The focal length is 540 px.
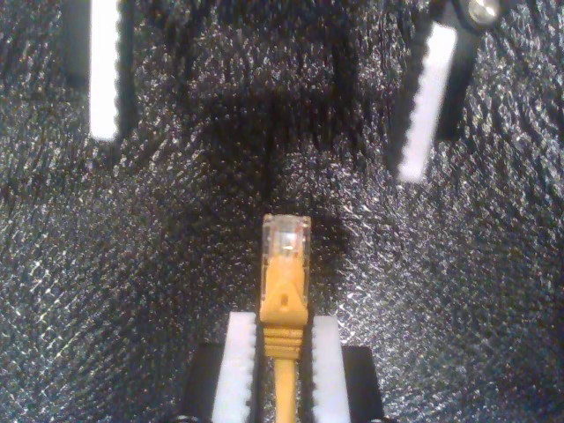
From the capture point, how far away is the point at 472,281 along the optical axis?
38.2 centimetres

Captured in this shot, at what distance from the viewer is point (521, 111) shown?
0.384 metres

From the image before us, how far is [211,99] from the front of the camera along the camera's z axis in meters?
0.385

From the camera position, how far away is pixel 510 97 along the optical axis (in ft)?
1.260

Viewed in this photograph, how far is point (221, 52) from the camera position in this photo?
1.266ft

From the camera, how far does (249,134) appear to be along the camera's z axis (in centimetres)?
38.4

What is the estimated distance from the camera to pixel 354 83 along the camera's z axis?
38.5cm

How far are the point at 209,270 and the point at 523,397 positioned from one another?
23.7 cm

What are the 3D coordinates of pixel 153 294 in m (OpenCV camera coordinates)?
(-0.095, 0.060, 0.380)

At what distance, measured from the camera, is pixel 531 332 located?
1.247 feet

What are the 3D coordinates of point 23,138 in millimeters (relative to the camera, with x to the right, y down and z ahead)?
(-189, -50, 386)

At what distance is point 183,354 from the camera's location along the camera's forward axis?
1.243 feet

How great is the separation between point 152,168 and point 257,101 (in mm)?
89

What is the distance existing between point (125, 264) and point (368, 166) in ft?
0.611

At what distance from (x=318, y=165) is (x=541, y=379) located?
0.216 m

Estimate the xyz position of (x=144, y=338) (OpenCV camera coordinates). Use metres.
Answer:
(-0.101, 0.091, 0.379)

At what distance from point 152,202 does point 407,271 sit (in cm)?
18.8

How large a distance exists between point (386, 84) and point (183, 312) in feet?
0.712
